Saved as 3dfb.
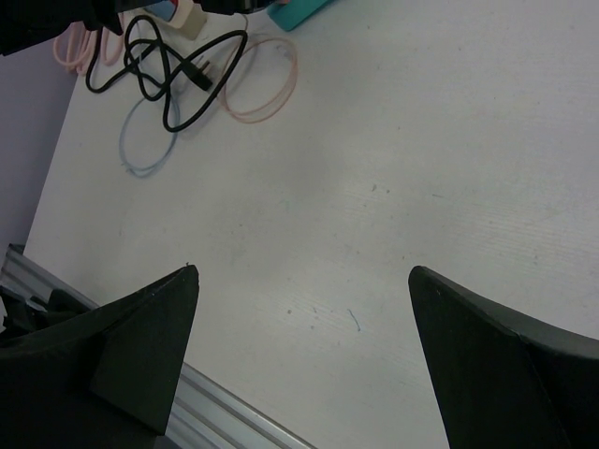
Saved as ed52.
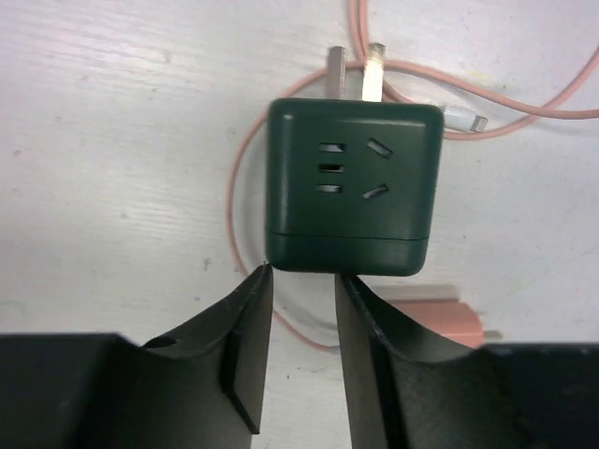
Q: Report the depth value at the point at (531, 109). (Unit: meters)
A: 0.162
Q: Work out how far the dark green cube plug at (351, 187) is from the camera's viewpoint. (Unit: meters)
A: 0.116
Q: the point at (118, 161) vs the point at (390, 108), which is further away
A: point at (118, 161)
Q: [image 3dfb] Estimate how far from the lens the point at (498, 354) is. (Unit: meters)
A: 0.081
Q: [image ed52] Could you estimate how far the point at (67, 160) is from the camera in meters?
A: 0.169
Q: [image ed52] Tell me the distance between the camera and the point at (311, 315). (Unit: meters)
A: 0.190
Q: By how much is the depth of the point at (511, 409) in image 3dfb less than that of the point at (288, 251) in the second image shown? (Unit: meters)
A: 0.046
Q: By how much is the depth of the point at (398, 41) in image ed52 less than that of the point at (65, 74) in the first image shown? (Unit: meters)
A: 0.539
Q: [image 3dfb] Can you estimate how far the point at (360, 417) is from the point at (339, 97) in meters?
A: 0.333
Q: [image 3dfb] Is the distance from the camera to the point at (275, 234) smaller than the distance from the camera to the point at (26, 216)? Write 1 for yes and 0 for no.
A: 1
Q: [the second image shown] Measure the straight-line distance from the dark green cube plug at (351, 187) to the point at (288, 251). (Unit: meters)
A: 0.029
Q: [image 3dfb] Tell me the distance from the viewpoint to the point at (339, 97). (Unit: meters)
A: 0.410
